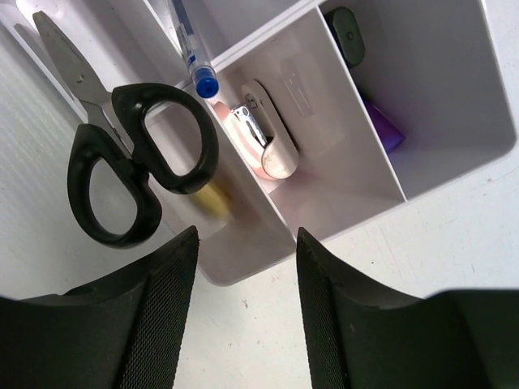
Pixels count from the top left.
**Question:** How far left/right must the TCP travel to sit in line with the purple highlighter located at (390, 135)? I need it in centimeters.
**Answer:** 8.2 centimeters right.

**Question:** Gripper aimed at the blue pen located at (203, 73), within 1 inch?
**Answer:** no

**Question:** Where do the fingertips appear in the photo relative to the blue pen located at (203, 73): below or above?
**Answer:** The fingertips appear below the blue pen located at (203, 73) in the photo.

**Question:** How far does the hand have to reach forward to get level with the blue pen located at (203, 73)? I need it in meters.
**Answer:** The blue pen located at (203, 73): 0.026 meters.

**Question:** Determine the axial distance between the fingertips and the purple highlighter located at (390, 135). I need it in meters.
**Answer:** 0.064 meters in the pointing direction.

